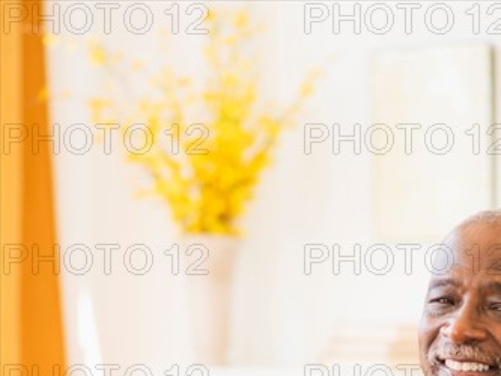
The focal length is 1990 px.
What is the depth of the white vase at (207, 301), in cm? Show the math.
Edges: (210, 235), (210, 366)
Real size ≈ 24.5 cm
Size in the image = 366 - 235 = 131 px
Depth = focal length * real size / size in the image = 1990 * 24.5 / 131 = 372.2 cm
